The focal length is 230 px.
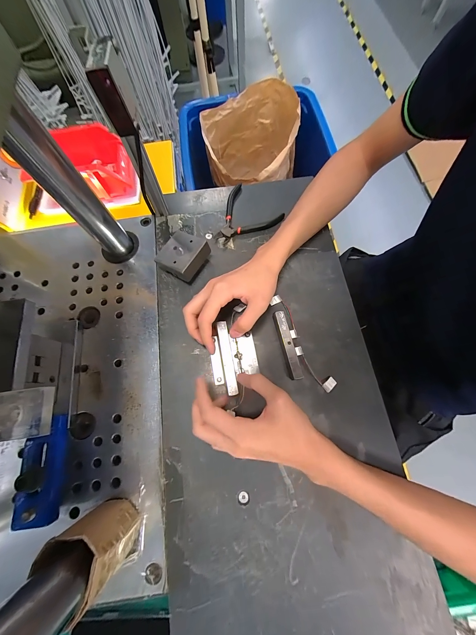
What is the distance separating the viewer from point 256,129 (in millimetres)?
887

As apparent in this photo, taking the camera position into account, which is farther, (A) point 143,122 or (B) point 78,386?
(A) point 143,122

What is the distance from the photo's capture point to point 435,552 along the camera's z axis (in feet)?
0.780

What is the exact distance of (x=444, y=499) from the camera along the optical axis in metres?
0.257

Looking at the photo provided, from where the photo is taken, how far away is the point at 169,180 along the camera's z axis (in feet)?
2.206

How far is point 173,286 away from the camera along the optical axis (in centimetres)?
36.9

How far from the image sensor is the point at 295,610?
253mm

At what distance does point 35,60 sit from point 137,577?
2.837 m

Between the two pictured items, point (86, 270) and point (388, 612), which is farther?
point (86, 270)

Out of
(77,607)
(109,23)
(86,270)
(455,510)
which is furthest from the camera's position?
(109,23)

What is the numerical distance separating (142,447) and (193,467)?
0.235ft

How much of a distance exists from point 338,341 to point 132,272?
344 mm

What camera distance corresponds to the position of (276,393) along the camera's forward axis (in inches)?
10.23

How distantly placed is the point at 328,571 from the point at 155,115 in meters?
1.585

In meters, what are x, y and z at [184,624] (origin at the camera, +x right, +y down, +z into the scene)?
(-0.057, 0.324, 0.244)

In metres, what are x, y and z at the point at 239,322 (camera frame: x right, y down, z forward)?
(0.002, 0.006, 0.290)

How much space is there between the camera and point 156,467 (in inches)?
11.51

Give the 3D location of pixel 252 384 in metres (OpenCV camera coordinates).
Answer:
(0.017, 0.080, 0.275)

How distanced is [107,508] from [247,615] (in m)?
0.190

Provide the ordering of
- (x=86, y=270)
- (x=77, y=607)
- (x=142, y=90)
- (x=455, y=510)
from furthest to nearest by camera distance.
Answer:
(x=142, y=90)
(x=86, y=270)
(x=455, y=510)
(x=77, y=607)

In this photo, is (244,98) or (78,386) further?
(244,98)

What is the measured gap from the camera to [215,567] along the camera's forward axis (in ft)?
0.864

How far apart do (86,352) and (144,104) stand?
4.094ft
